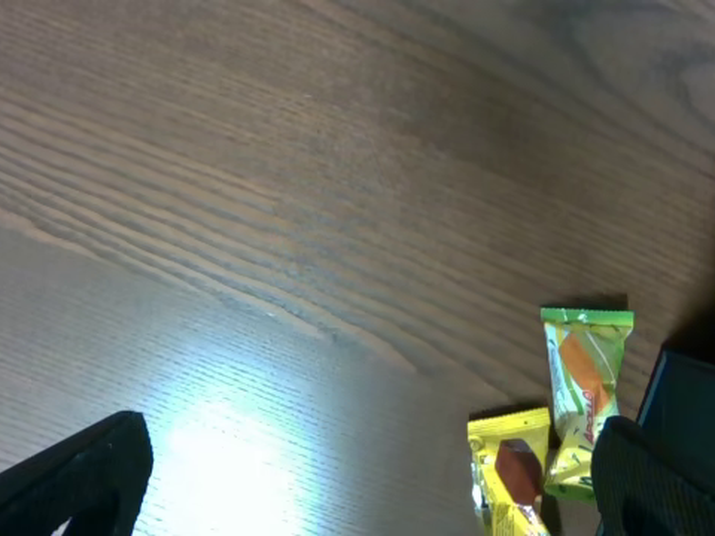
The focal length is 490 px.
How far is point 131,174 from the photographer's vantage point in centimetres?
31.2

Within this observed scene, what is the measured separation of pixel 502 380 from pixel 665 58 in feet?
0.796

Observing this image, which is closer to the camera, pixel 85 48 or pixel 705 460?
pixel 705 460

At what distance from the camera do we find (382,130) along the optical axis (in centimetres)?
31.5

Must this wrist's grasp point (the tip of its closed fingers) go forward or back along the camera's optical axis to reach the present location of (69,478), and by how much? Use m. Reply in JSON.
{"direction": "back", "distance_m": 0.023}

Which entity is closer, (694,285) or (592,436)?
(592,436)

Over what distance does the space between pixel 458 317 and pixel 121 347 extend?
22.1cm

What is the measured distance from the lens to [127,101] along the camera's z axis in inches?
12.22

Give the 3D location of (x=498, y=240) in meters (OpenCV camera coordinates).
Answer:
(0.094, -0.018, 0.320)

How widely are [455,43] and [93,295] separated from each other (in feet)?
0.940

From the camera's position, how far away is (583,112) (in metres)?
0.318

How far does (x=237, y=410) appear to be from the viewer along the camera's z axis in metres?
0.320

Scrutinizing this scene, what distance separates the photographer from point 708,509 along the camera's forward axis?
6.3 cm

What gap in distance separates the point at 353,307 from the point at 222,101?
157mm

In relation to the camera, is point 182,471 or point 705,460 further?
point 182,471

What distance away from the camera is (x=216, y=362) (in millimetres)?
318

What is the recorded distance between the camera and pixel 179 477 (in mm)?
321

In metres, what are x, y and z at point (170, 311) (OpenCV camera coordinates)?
(-0.121, 0.029, 0.316)

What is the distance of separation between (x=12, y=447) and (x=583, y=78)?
0.447 m

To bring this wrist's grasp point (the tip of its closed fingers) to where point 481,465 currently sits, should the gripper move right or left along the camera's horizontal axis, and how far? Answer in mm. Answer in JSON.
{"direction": "right", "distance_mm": 79}

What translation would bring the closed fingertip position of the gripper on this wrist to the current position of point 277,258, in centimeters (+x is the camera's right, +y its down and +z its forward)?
(-5.3, -4.0, 22.1)

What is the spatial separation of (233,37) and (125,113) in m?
0.084

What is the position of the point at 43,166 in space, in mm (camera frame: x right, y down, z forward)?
(-200, -65, 311)

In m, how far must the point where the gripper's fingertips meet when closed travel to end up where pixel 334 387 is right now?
0.231

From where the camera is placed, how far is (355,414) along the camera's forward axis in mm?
322
